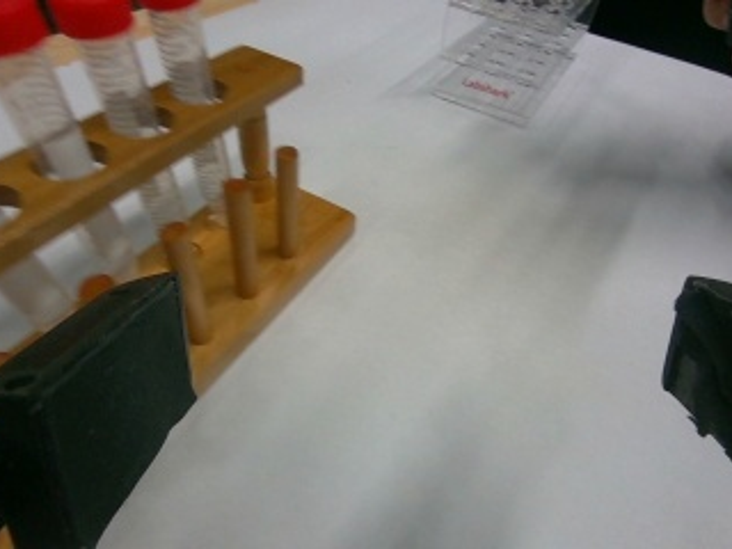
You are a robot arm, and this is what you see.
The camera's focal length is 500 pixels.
more distant: the spot at pixel column 355, row 275 or the spot at pixel column 492, row 142 = The spot at pixel column 492, row 142.
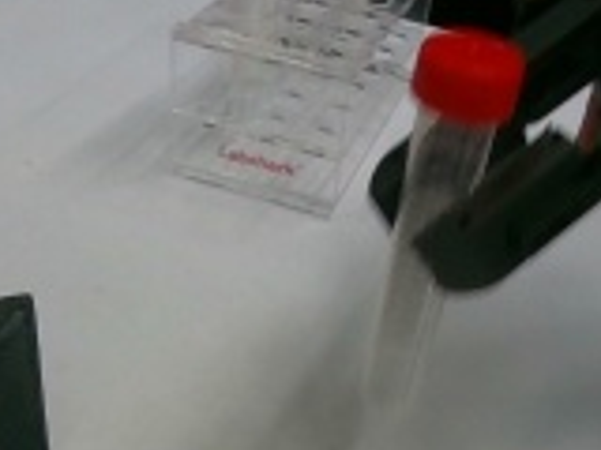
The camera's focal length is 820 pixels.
more distant: the spot at pixel column 50, row 256 or the spot at pixel column 373, row 99 = The spot at pixel column 373, row 99.
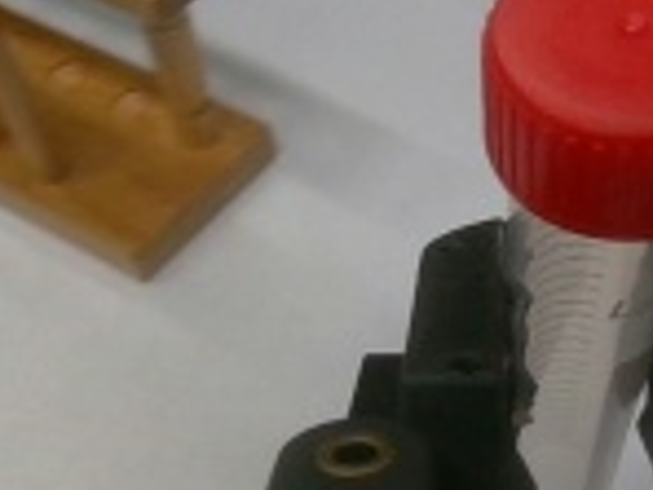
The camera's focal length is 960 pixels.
more distant: the spot at pixel column 240, row 333 or the spot at pixel column 341, row 64 = The spot at pixel column 341, row 64.
